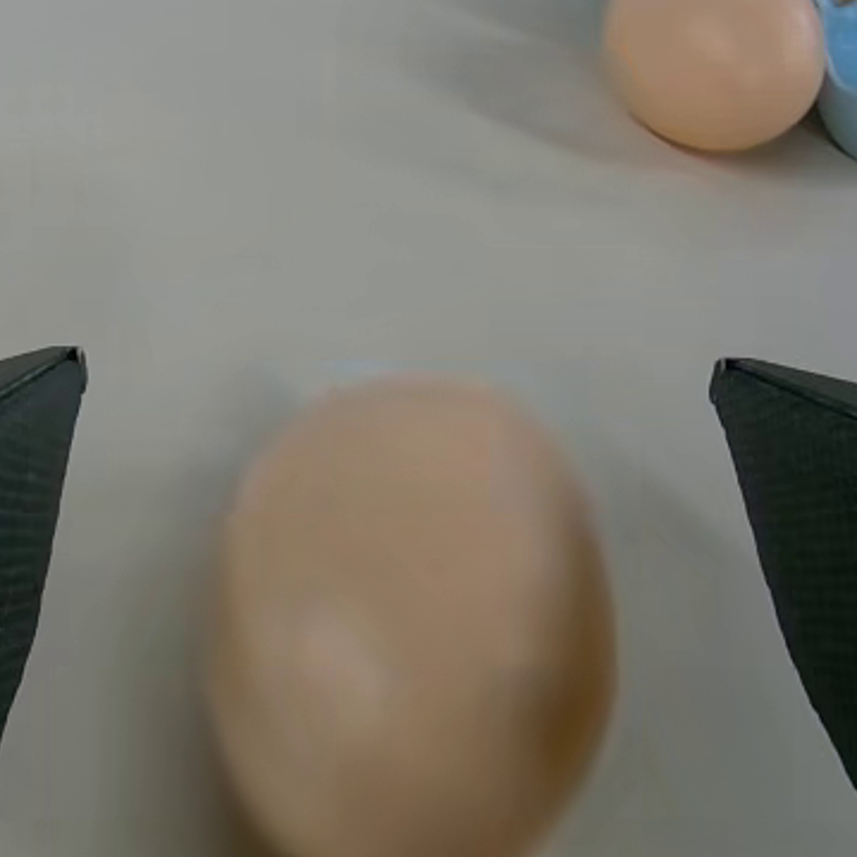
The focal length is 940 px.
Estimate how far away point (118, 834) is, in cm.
8.7
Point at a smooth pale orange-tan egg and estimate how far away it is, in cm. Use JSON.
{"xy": [414, 674], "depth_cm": 8.1}
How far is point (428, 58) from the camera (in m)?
0.218
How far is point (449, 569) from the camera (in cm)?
8.8
